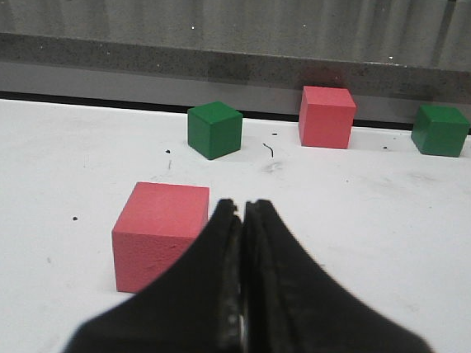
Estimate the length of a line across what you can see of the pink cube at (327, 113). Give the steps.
Actual size ~ 7.9 cm
Opposite edges: (325, 146), (329, 87)
Apparent size = sqrt((329 - 325)**2 + (146 - 87)**2) = 59 px
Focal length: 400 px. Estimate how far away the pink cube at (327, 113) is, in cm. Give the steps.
Depth = focal length * actual size / apparent size = 400 * 7.9 / 59 = 53.6 cm
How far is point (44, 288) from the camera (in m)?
0.30
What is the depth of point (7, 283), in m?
0.30
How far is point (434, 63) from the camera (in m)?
0.55
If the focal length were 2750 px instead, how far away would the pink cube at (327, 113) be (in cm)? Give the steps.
Depth = focal length * actual size / apparent size = 2750 * 7.9 / 59 = 368.2 cm
